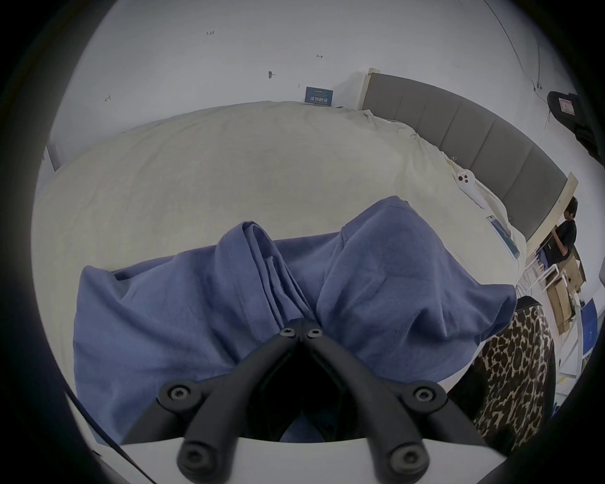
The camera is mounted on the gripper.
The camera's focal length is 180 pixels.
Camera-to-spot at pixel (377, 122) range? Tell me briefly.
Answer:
Maybe 25 inches.
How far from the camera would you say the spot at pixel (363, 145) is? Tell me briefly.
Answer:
The spot at pixel (363, 145) sits about 15 inches away.
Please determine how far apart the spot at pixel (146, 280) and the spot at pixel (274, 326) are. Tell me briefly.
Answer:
Best guess: 4 inches.
